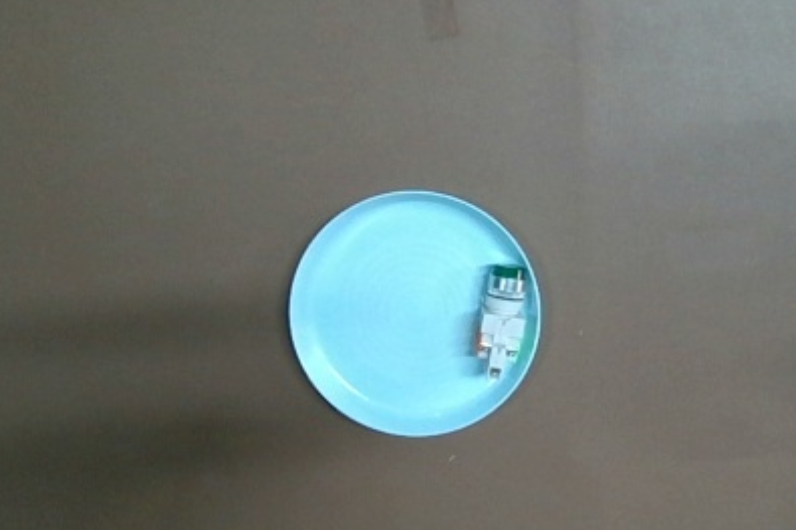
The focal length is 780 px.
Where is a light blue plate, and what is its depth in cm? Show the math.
Location: (391, 281)
Opposite edges: (291, 314), (541, 314)
Size in the image = 541 − 291 = 250 px
True size ≈ 18.4 cm
Depth = focal length × true size / size in the image = 780 × 18.4 / 250 = 57.4 cm
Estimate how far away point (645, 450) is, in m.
0.609
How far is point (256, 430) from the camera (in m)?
0.605
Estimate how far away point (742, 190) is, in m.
0.574
